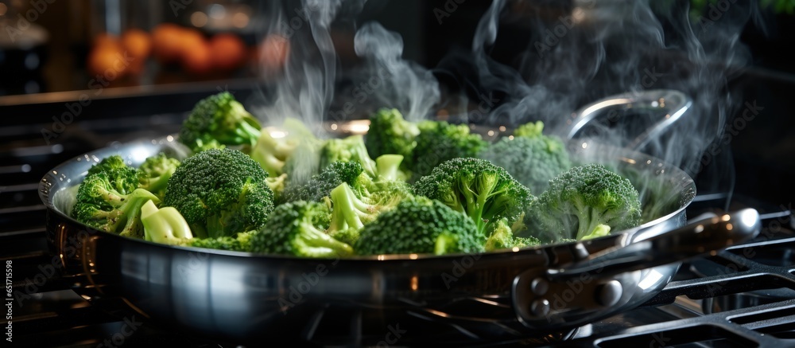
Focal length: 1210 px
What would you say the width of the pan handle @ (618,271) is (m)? 0.031m
